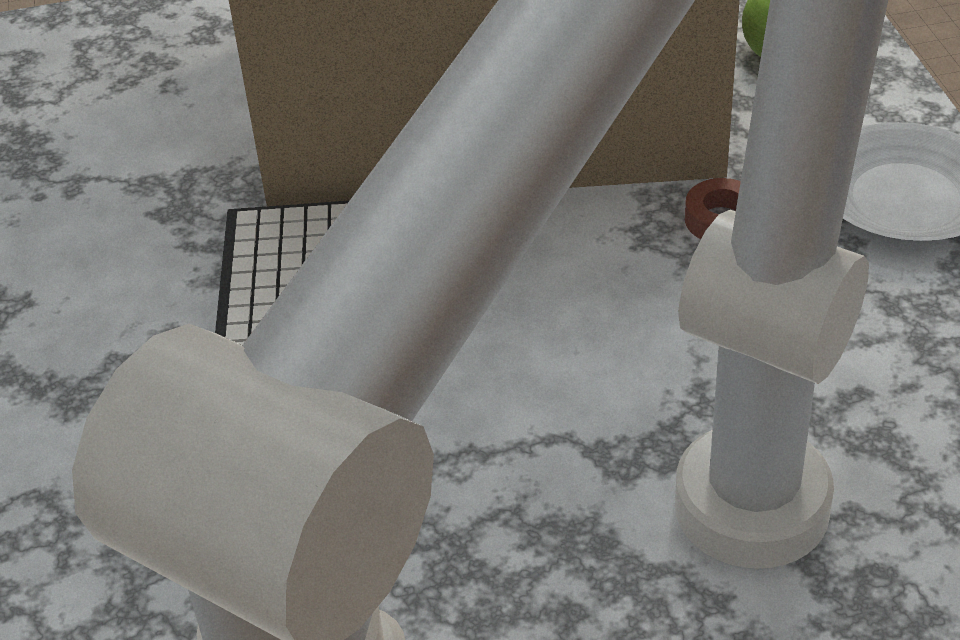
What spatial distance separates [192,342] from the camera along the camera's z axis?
505 millimetres

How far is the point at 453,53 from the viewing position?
122.0cm

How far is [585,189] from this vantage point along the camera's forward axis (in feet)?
4.306

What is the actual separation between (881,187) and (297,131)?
0.471m

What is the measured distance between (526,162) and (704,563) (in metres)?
0.554

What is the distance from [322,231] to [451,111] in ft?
2.414

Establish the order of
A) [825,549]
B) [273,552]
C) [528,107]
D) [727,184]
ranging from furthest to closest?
[727,184] → [825,549] → [528,107] → [273,552]

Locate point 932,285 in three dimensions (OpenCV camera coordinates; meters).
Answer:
(0.343, -0.026, 1.209)

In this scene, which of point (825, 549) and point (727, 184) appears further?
point (727, 184)

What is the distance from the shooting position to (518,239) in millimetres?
538

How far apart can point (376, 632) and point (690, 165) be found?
816 mm

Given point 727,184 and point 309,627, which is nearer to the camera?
point 309,627

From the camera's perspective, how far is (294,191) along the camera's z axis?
1.306 meters

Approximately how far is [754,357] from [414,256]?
0.446m

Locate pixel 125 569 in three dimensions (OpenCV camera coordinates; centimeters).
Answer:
(-23.4, 16.4, 105.2)

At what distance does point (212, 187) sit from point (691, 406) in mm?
462

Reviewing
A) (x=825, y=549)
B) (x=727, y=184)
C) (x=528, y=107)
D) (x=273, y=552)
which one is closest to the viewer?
(x=273, y=552)

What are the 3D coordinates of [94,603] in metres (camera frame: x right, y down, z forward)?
(-0.250, 0.184, 1.033)

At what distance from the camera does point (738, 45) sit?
1.450 metres

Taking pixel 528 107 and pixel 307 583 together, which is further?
pixel 528 107

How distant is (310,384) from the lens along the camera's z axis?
49.1 centimetres

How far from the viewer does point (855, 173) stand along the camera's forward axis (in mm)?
1300

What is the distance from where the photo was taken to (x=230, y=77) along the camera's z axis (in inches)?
57.27
